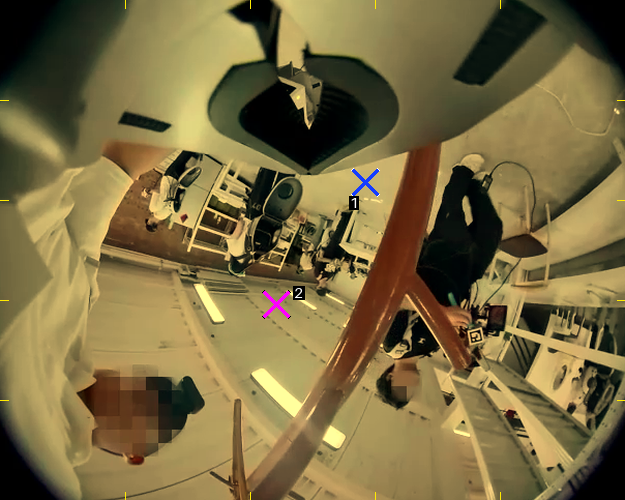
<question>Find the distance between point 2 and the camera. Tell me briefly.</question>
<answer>Approximately 463 centimetres.</answer>
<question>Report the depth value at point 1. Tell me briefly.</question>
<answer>Around 184 centimetres.</answer>
